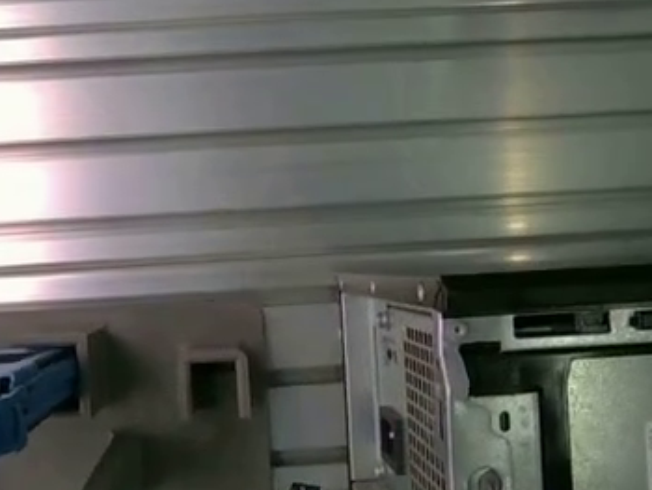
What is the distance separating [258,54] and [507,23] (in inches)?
5.04

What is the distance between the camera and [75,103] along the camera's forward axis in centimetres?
35.3

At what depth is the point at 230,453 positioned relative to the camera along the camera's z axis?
1.162 ft

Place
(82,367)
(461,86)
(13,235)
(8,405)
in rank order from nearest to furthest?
(8,405)
(82,367)
(13,235)
(461,86)

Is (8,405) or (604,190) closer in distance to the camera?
(8,405)

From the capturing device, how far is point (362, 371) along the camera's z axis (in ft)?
1.177

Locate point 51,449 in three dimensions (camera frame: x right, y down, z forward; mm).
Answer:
(-131, 98, 338)

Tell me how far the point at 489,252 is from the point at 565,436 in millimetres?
181

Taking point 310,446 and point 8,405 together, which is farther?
point 310,446

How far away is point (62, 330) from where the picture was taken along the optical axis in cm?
34.1

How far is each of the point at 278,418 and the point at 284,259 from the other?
0.256 ft

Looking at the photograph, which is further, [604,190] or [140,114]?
[604,190]

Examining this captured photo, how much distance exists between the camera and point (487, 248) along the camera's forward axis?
0.382m

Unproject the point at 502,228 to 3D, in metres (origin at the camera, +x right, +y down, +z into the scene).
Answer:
(0.087, -0.008, 0.383)

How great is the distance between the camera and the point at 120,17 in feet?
1.172

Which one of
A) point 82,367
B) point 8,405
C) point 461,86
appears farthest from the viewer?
point 461,86

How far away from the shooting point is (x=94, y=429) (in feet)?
1.123

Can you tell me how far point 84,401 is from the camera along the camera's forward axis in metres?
0.306

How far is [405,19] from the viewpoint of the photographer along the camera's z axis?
0.378m

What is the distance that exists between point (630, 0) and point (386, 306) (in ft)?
0.693

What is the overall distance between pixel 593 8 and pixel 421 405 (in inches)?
9.23

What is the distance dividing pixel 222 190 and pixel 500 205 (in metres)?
0.140

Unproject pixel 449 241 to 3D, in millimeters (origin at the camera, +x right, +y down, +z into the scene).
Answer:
(61, -2, 379)
